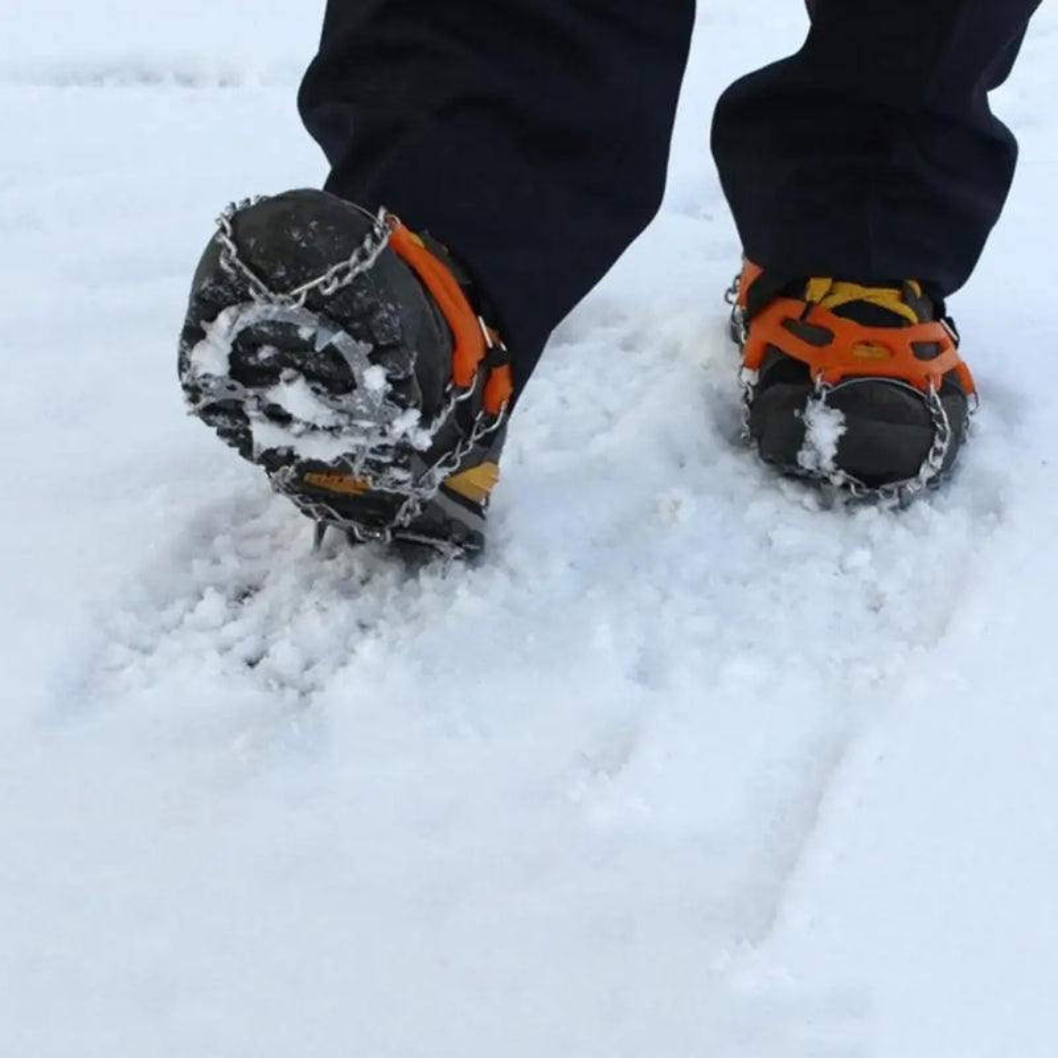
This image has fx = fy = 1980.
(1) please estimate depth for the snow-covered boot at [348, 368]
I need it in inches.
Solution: 31.6
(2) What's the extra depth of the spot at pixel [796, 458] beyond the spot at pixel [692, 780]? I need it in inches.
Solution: 6.4
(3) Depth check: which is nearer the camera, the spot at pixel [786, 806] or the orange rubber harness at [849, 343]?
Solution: spot at pixel [786, 806]
